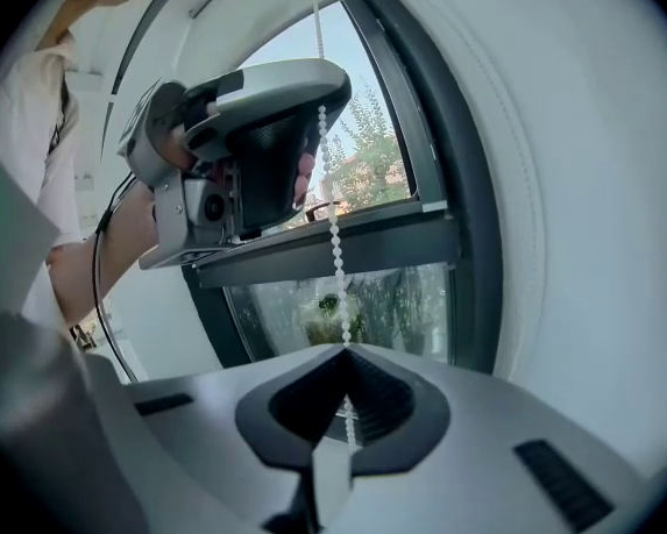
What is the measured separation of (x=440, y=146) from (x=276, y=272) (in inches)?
13.94

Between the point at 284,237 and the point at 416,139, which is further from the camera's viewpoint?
the point at 284,237

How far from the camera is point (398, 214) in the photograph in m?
0.217

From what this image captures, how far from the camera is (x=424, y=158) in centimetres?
18.5

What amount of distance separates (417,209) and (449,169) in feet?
0.219

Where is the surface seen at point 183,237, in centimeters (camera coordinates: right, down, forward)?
(-9.1, -1.6, 8.9)

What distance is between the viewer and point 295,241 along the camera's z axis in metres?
0.307

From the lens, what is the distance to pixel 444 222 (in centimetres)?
20.8

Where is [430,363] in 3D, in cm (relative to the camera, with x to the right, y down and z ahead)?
(4.4, 4.6, 6.9)

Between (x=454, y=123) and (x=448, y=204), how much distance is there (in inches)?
3.86

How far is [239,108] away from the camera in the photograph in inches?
2.73

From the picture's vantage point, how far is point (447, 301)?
12.57 inches

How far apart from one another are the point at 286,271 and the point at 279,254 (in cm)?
3.7

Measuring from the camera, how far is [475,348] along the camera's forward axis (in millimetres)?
180

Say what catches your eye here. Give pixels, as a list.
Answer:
- bead chain (333,232)

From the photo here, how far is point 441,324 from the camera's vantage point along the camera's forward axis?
34.8cm

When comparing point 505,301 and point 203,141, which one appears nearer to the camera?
point 203,141

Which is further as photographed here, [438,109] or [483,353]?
[483,353]
